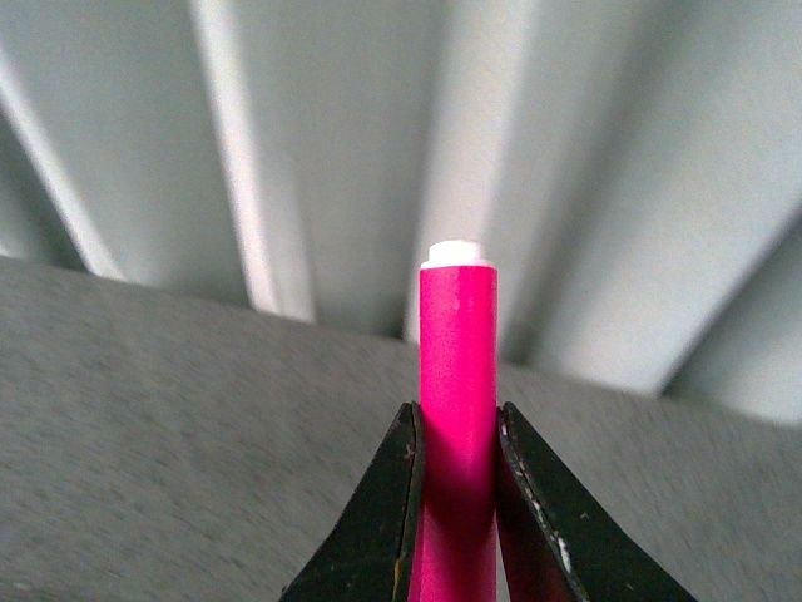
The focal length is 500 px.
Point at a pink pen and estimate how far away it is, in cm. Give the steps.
Location: (455, 548)
Opposite edges: (424, 421), (494, 421)
Span in the image = 494 − 424 = 70 px
True span ≈ 1.3 cm
Depth = focal length × true span ÷ span in the image = 500 × 1.3 ÷ 70 = 9.3 cm
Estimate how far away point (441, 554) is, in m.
0.088
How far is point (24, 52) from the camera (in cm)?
24.8
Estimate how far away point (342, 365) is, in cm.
32.8
